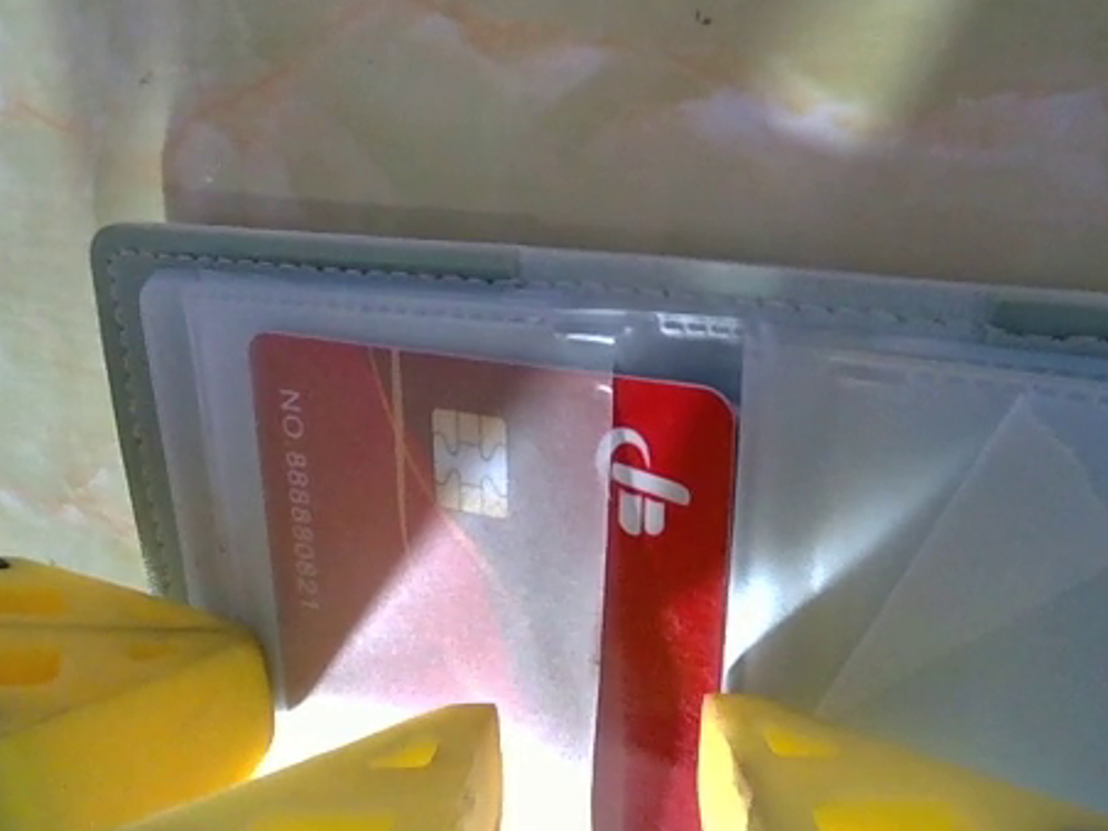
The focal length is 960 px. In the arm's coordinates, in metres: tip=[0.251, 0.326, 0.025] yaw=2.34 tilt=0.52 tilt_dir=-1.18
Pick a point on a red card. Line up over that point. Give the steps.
Red card: at (670, 518)
Going straight down, the gripper lands at: (626, 717)
Gap right in the image ≈ 0.005 m
Gap up in the image ≈ 0.023 m
Image right, in the arm's axes = (cos(yaw), sin(yaw)) = (cos(2.34), sin(2.34)) = (-0.696, 0.718)
Image up, in the arm's axes = (-sin(yaw), cos(yaw)) = (-0.718, -0.696)
Move = gap right × image right + gap up × image up = 0.005 × (-0.696, 0.718) + 0.023 × (-0.718, -0.696) = (-0.020, -0.012) m
Target = tip + move = (0.251, 0.326) + (-0.020, -0.012) = (0.231, 0.314) m
Length of the move = √((-0.020)² + (-0.012)²) = 0.023 m
Lined up before moving (within 0.02 m)? 0.023 ≥ 0.02, so no
